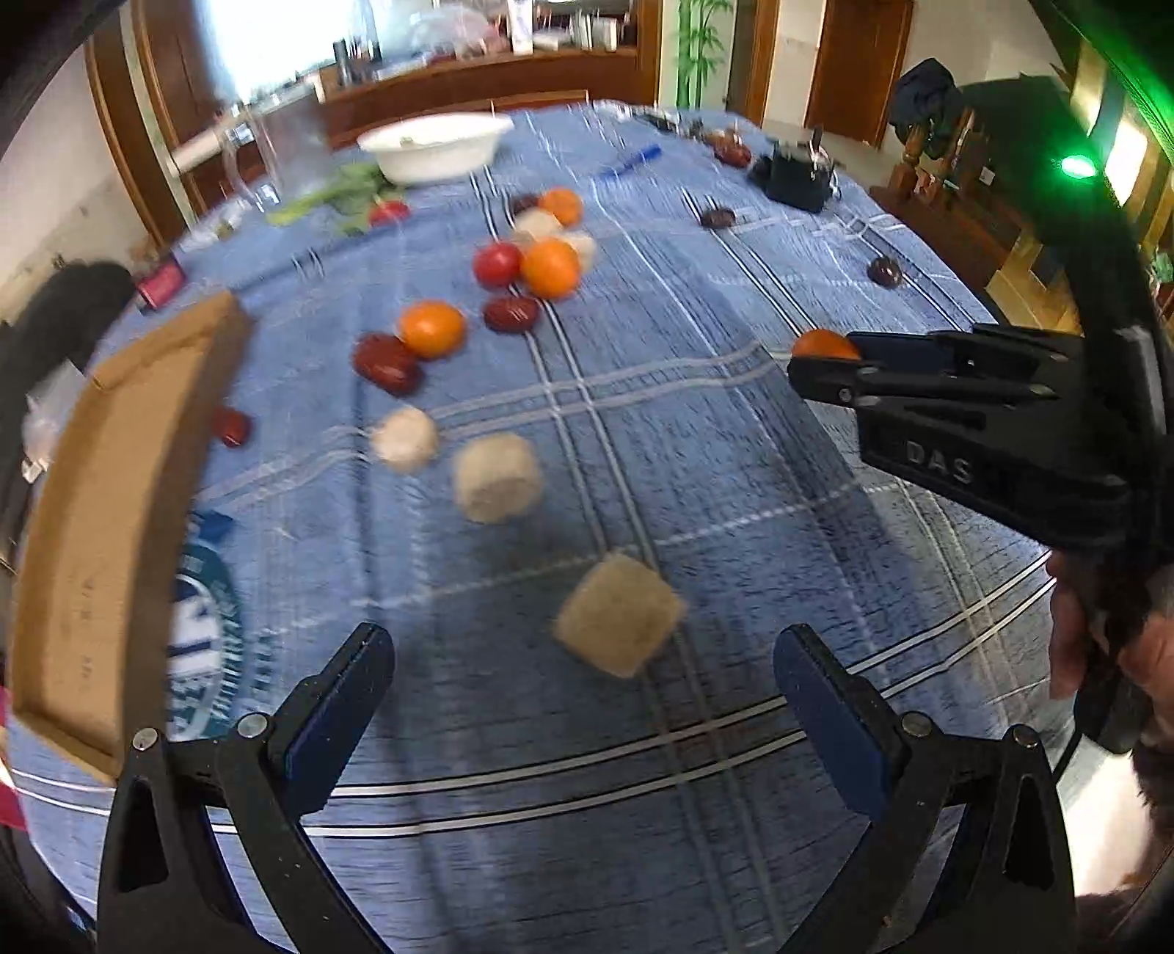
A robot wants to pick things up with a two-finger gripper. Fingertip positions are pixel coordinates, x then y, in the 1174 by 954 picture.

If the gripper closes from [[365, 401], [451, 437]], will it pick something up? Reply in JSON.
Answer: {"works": false, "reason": "slips"}

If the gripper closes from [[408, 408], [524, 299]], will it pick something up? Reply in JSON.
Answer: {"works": false, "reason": "slips"}

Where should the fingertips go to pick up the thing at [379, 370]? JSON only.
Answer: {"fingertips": [[348, 411], [470, 305]]}

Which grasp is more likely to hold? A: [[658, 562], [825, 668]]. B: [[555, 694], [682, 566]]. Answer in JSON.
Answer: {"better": "B", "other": "slips"}

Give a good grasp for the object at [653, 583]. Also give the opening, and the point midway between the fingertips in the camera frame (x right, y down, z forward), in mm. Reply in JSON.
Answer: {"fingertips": [[560, 578], [681, 671]], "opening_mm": 52, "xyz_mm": [12, 44, 146]}

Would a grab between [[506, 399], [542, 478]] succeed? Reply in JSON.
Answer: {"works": false, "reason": "misses"}

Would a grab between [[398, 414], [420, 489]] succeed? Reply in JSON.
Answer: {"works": true}

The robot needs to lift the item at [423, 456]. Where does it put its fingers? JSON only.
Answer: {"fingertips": [[365, 477], [459, 420]]}

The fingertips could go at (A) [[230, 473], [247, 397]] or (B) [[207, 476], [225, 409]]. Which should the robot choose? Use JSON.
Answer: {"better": "A", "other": "slips"}

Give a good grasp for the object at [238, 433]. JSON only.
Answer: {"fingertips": [[214, 461], [262, 405]]}

